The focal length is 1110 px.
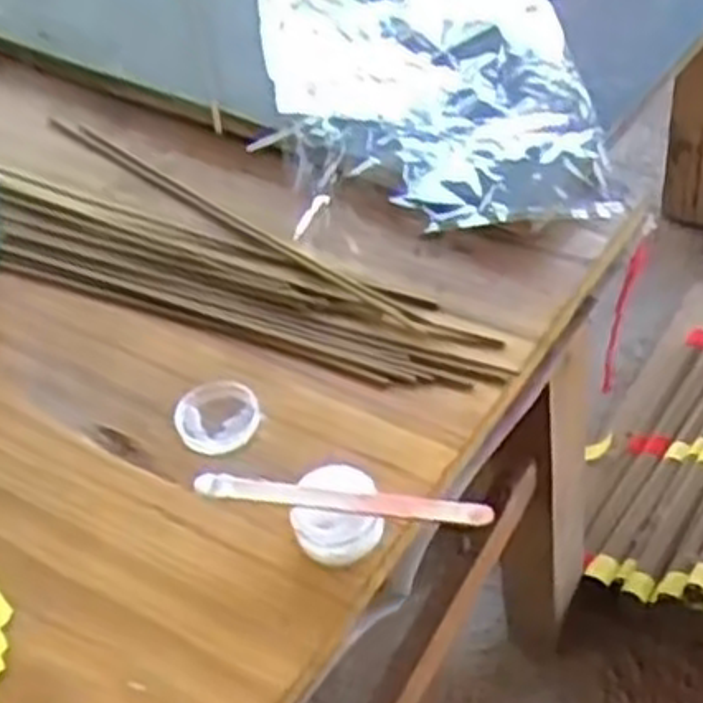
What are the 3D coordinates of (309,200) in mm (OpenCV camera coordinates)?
(-21, -80, 609)

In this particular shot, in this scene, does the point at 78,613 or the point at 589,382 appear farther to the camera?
the point at 589,382

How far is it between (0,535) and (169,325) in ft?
0.45

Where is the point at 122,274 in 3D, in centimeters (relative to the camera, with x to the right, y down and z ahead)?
(-11.8, -3.9, 60.4)

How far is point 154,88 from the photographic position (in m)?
0.70

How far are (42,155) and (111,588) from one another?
0.32 m

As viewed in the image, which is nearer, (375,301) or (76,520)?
(76,520)

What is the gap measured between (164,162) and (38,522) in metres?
0.25

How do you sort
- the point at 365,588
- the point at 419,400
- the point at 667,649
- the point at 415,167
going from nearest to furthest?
1. the point at 365,588
2. the point at 419,400
3. the point at 415,167
4. the point at 667,649

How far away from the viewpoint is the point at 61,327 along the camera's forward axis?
0.58m

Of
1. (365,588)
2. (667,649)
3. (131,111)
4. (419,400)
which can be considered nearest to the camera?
(365,588)

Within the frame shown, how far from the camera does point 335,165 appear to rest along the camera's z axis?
610 millimetres

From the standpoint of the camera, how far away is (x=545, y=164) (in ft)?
1.94

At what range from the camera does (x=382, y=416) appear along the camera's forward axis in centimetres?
51.4

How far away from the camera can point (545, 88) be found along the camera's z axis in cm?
62.7

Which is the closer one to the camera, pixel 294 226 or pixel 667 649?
pixel 294 226

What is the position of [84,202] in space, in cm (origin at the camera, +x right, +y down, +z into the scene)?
(-14.8, -8.3, 65.3)

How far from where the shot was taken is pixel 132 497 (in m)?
0.50

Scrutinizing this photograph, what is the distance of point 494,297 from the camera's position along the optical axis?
55.7 centimetres

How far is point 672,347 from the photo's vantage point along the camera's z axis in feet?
3.49

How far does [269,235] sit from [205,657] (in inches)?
9.85

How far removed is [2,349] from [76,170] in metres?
0.14

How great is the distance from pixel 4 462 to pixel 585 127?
341 millimetres
